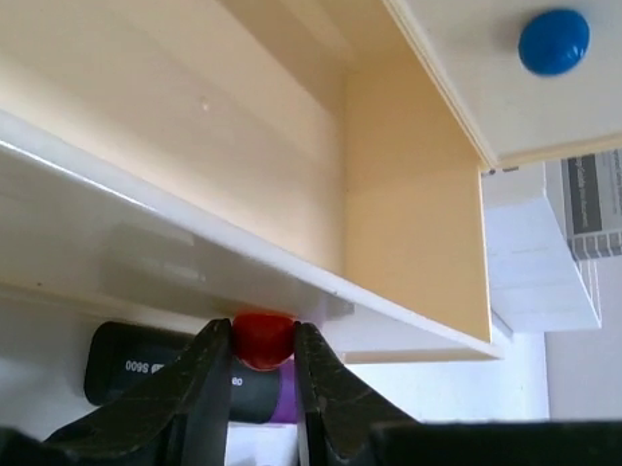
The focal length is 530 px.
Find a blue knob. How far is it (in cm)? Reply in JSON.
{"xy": [552, 40], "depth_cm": 15.3}
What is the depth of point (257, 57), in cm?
23.1
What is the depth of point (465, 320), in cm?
22.5
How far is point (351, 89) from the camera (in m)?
0.291
